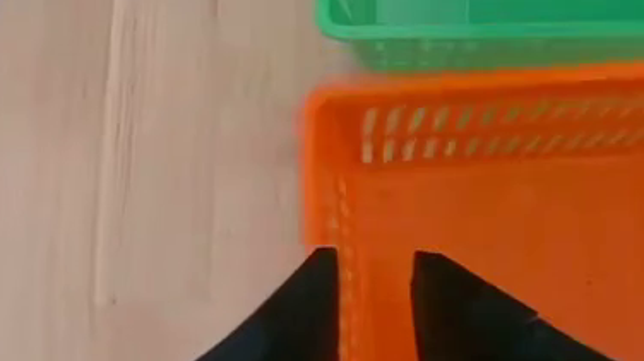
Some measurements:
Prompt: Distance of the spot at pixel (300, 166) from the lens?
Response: Looks like 211mm.

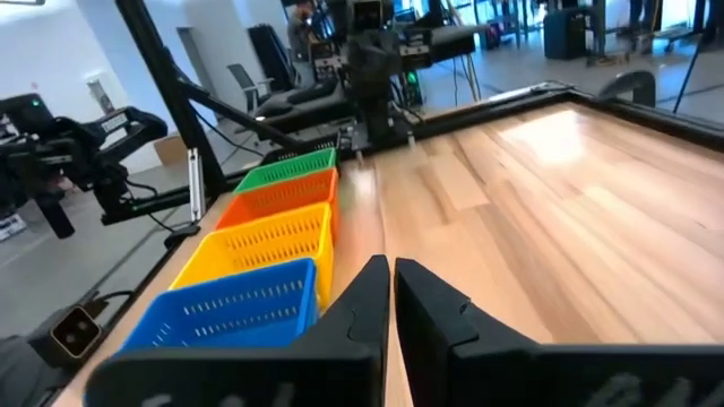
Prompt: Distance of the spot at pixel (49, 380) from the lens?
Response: Looks like 361mm.

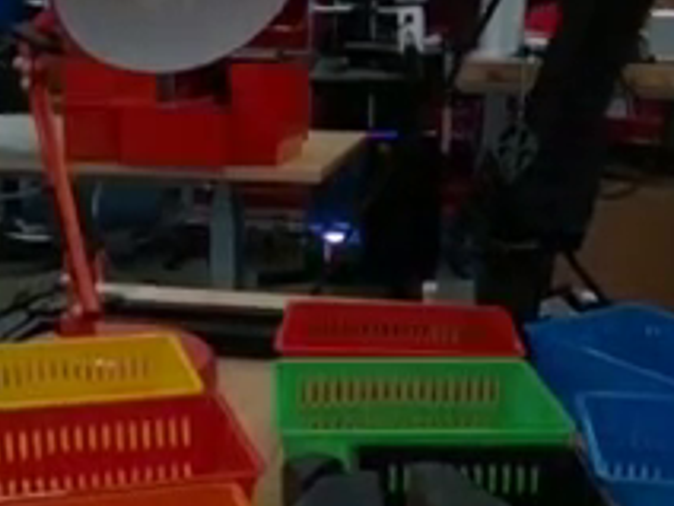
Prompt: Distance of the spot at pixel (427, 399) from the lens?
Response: Looks like 655mm.

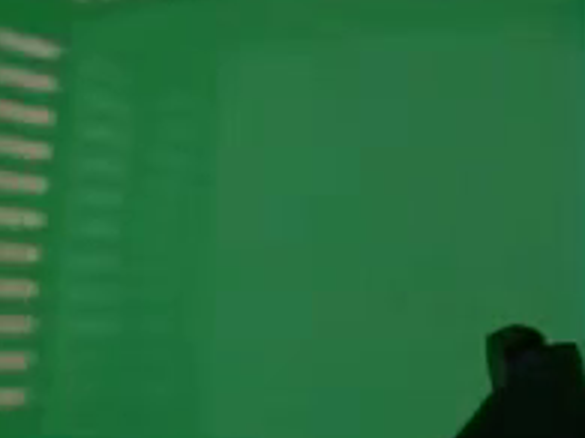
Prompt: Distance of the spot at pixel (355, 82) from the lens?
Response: Looks like 190mm.

